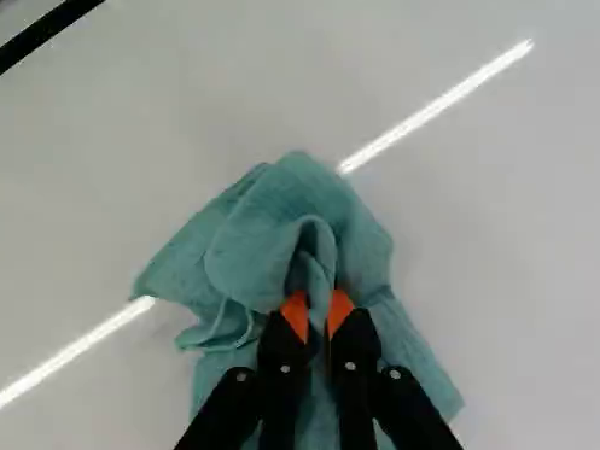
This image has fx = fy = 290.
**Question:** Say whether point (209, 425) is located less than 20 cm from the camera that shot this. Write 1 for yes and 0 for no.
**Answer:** 1

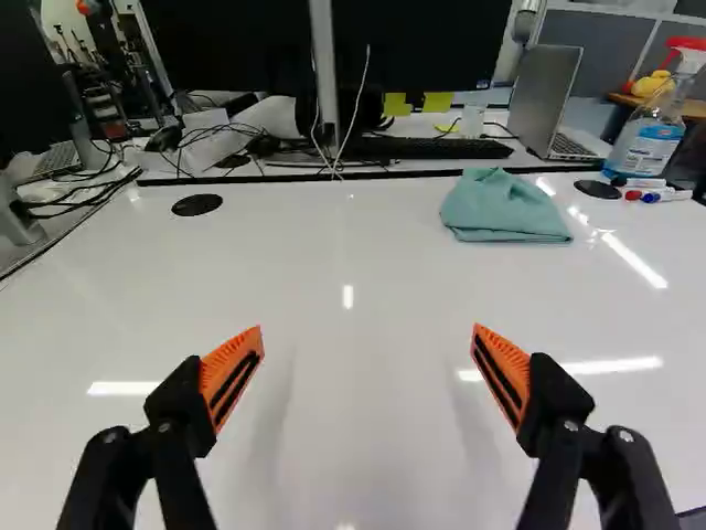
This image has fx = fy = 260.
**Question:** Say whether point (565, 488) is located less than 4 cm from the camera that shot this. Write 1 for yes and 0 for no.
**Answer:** 0

